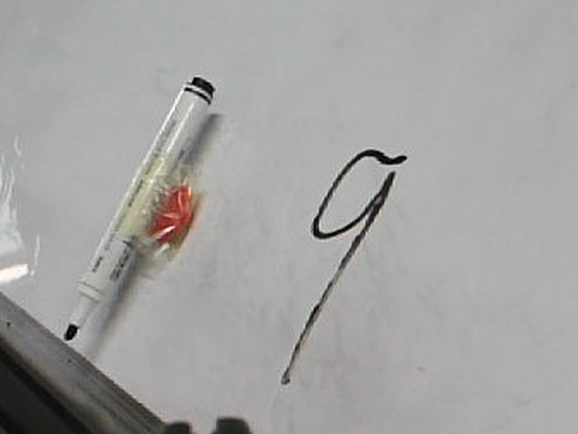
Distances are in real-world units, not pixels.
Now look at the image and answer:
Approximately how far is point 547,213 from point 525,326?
40mm

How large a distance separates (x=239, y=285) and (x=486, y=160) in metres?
0.112

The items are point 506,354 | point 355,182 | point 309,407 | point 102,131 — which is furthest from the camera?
point 102,131

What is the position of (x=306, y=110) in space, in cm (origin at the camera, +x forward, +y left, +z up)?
(38.3, -0.7, 4.8)

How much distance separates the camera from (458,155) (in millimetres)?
320

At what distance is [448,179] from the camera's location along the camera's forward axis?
318 millimetres

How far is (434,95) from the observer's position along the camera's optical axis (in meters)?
0.342

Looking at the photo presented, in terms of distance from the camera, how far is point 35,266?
45.8 centimetres

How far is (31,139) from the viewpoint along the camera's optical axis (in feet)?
1.733

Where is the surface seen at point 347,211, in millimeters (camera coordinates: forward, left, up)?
(339, -23, 2)

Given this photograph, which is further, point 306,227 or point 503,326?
point 306,227

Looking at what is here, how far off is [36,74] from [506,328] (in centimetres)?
40.2

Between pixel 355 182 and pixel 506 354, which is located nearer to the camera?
pixel 506 354

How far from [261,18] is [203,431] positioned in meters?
0.223

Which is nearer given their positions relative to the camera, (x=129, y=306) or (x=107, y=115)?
(x=129, y=306)

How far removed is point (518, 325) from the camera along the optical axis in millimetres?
274

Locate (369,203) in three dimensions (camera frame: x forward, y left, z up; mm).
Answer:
(334, -31, 5)

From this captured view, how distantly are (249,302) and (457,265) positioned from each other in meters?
0.091

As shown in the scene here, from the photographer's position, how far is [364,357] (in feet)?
0.989

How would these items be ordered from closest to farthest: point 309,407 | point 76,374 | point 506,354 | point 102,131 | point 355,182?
1. point 506,354
2. point 309,407
3. point 355,182
4. point 76,374
5. point 102,131

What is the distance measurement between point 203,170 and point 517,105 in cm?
15.4

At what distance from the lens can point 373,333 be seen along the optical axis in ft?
0.999

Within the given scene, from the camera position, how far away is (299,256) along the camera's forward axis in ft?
1.124
